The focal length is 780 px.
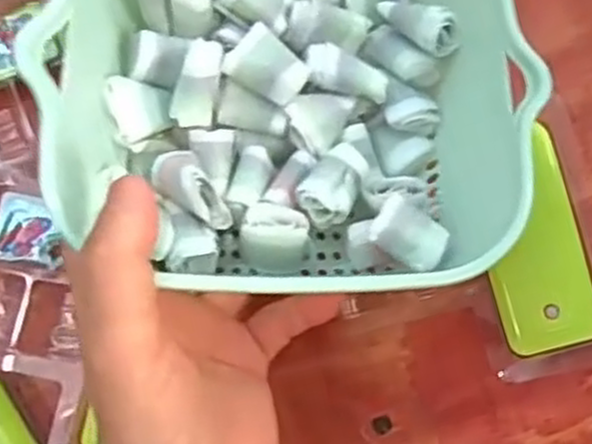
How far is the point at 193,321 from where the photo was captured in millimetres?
288

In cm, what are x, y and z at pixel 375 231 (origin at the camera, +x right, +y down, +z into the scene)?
(3.0, 0.4, 27.9)

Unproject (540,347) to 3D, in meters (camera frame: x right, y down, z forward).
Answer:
(0.109, 0.056, 0.330)

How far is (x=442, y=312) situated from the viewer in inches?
13.80

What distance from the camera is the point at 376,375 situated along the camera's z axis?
349 millimetres

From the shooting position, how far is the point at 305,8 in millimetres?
317

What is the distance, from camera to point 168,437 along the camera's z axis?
8.83 inches

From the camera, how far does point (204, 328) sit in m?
0.290

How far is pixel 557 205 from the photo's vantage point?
343 mm

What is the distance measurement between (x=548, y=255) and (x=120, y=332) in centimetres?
20.1

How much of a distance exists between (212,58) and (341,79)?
0.168ft

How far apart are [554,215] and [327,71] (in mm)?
123

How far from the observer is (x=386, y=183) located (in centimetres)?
30.6

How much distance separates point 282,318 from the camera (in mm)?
296

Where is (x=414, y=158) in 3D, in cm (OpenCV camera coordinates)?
(5.1, -2.6, 32.5)
